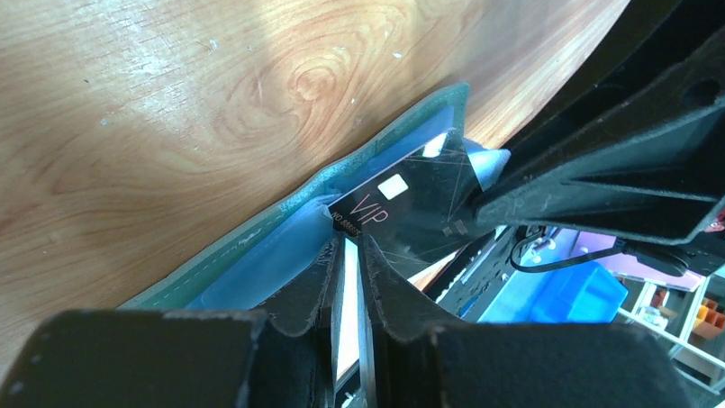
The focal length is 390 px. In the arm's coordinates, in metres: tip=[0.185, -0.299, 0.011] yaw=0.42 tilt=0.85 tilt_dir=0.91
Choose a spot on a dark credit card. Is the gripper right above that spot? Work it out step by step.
Dark credit card: pixel (405, 207)
Spot straight below the gripper: (336, 233)
Offset right in the image ≈ 0.015 m
Offset up in the image ≈ 0.015 m
Image right, in the arm's axes = (cos(yaw), sin(yaw)) = (cos(0.42), sin(0.42)) = (0.913, 0.408)
Image up, in the arm's axes = (-sin(yaw), cos(yaw)) = (-0.408, 0.913)
Move = offset right × image right + offset up × image up = 0.015 × (0.913, 0.408) + 0.015 × (-0.408, 0.913) = (0.008, 0.020) m
Target = tip + move = (0.185, -0.299) + (0.008, 0.020) = (0.193, -0.279) m
Length of the move = √(0.008² + 0.020²) = 0.022 m
Lined up (within 0.02 m)? 0.022 ≥ 0.02, so no
